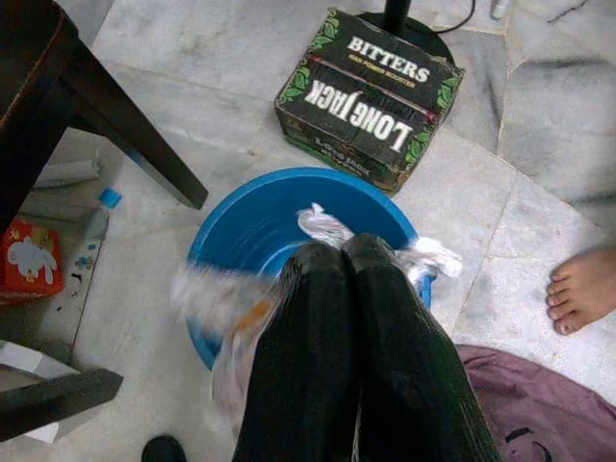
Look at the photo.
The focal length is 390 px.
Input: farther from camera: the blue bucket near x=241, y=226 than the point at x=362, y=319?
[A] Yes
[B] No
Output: [A] Yes
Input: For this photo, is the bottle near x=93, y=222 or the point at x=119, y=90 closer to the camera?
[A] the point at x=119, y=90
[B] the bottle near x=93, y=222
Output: [A] the point at x=119, y=90
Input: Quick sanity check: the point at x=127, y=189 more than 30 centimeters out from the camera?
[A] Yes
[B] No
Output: [A] Yes
